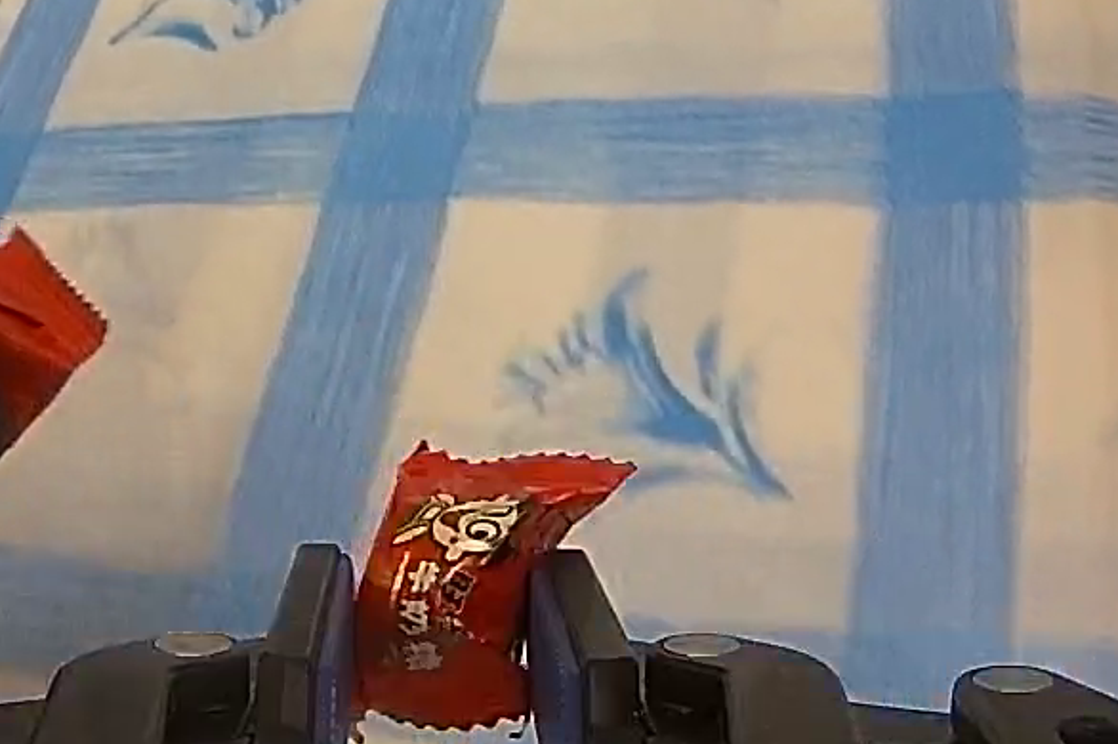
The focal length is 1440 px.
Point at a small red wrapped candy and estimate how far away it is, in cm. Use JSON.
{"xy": [460, 590], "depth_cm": 13.7}
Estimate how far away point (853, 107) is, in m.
0.282
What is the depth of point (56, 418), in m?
0.298
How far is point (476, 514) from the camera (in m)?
0.143
